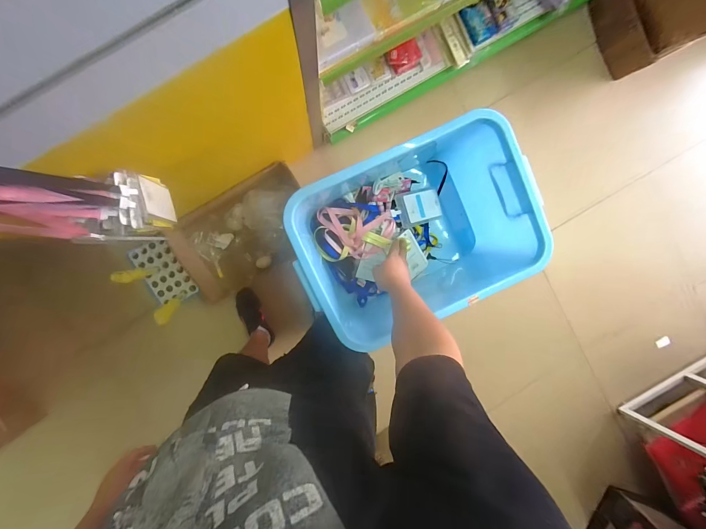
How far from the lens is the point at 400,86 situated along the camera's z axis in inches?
43.53

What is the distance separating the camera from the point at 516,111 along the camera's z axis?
1.450 meters

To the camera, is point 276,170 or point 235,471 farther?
point 276,170

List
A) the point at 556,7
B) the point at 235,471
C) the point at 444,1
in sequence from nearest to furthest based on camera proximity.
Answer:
the point at 235,471 → the point at 444,1 → the point at 556,7

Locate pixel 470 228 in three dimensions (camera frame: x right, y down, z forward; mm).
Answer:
(326, -101, 857)

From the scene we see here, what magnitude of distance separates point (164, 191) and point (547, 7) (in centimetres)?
138.8

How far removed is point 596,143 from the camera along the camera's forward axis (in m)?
1.438

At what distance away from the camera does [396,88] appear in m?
1.110

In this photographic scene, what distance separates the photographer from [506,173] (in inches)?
24.96

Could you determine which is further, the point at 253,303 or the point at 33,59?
the point at 253,303

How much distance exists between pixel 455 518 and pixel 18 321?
75.70 inches

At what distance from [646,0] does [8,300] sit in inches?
110.57

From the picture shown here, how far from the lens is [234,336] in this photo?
1.939 meters

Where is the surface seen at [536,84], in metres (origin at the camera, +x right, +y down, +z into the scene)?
(0.817, -0.799, 1.375)

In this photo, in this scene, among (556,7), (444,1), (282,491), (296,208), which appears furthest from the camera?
(556,7)

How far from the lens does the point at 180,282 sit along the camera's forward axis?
1.145m

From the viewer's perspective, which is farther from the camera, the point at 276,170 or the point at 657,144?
the point at 657,144

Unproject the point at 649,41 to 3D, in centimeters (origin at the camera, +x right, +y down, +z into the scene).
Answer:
(109.5, -82.4, 114.3)

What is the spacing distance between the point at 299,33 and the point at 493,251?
2.063 feet

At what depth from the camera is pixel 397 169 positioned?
0.794 metres

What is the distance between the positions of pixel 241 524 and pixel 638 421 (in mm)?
1950

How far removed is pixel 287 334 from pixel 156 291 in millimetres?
517

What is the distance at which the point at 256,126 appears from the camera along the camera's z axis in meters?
0.932
